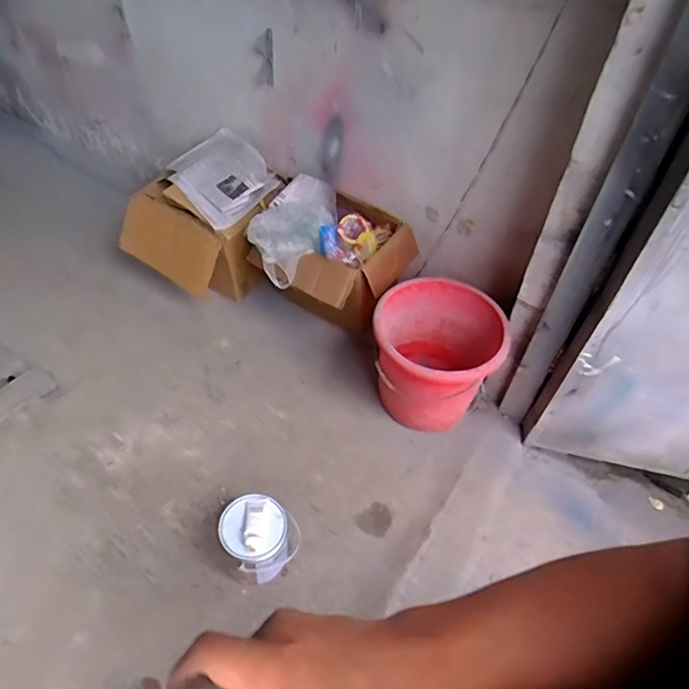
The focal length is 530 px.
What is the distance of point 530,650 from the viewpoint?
286mm

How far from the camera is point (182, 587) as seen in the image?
4.253 feet

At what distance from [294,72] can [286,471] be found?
1.266 metres

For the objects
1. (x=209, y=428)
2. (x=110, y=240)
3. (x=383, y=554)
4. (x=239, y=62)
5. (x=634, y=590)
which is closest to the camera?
(x=634, y=590)

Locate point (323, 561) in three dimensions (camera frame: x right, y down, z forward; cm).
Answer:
(-5.4, 55.7, 135.7)

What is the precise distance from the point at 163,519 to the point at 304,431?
1.550 feet

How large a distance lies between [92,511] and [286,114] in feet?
4.621

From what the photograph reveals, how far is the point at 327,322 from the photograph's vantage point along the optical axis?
1.964 meters

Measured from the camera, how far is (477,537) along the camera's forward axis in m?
1.463

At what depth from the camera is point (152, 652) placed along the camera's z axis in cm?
118.7

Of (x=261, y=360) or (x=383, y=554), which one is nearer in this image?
(x=383, y=554)

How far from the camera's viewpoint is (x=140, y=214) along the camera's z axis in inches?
72.32

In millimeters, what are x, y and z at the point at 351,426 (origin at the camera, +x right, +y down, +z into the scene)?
(23, 259, 1673)

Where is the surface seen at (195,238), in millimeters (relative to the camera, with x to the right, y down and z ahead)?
(-514, -364, 1823)

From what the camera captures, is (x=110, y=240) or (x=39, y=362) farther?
(x=110, y=240)

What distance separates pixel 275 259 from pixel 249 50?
2.397ft

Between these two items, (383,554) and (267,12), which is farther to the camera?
(267,12)

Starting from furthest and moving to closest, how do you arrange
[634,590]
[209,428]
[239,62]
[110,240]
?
1. [110,240]
2. [239,62]
3. [209,428]
4. [634,590]

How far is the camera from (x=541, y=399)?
5.300 feet

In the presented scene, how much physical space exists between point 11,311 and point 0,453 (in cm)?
68.8

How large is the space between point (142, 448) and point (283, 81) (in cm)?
126.8

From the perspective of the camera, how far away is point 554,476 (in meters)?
1.670

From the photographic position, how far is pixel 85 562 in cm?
133.1
